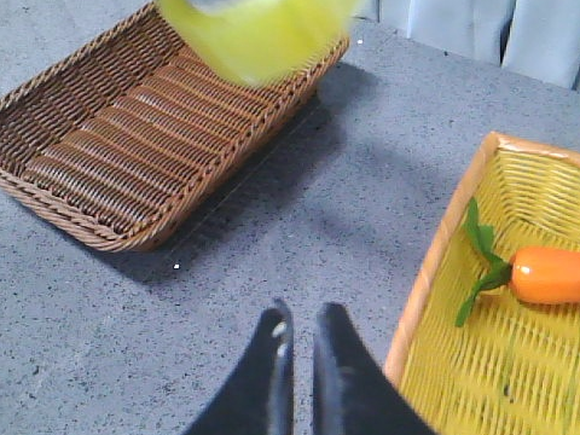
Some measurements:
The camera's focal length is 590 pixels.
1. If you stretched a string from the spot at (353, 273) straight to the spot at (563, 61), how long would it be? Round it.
Roughly 0.33 metres.
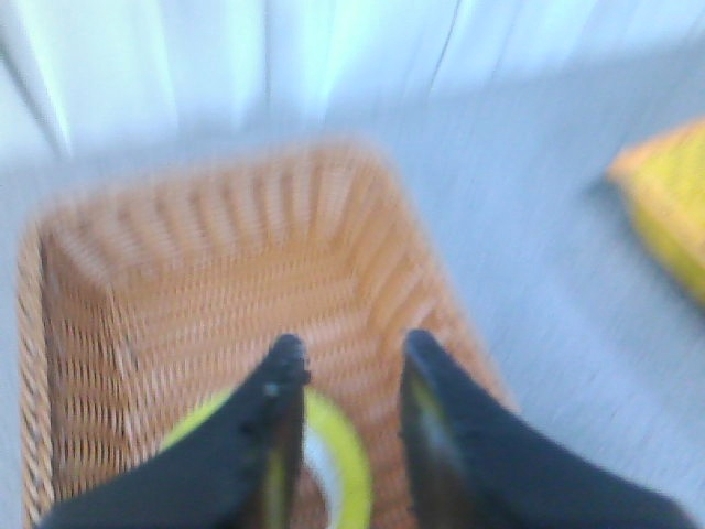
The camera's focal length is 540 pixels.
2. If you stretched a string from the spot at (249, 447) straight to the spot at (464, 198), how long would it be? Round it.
Roughly 0.42 metres.
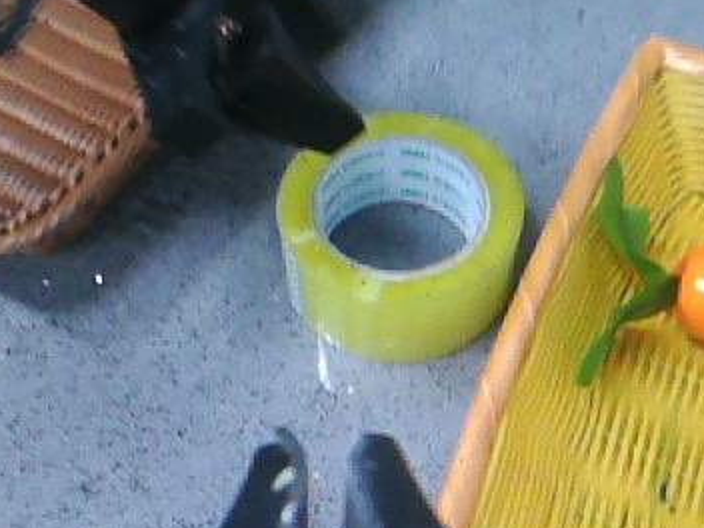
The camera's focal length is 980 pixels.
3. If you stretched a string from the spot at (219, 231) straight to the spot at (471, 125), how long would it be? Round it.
Roughly 0.15 metres.
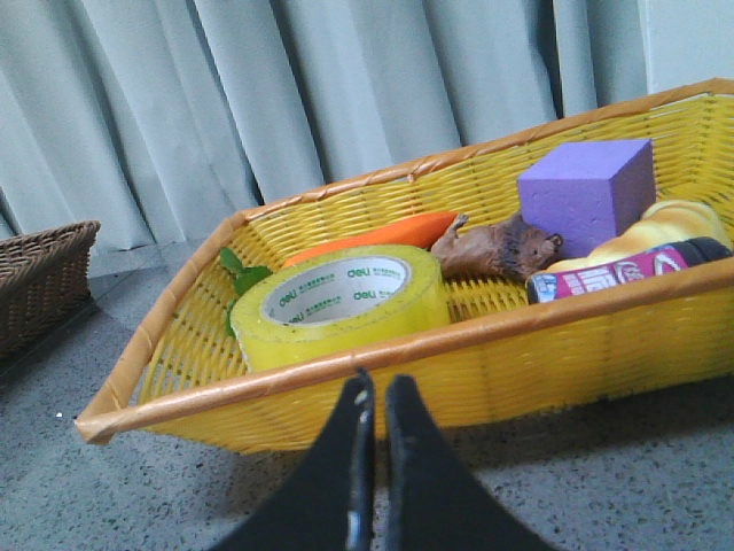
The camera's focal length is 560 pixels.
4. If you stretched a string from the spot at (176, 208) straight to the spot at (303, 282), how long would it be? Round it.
Roughly 0.41 metres.
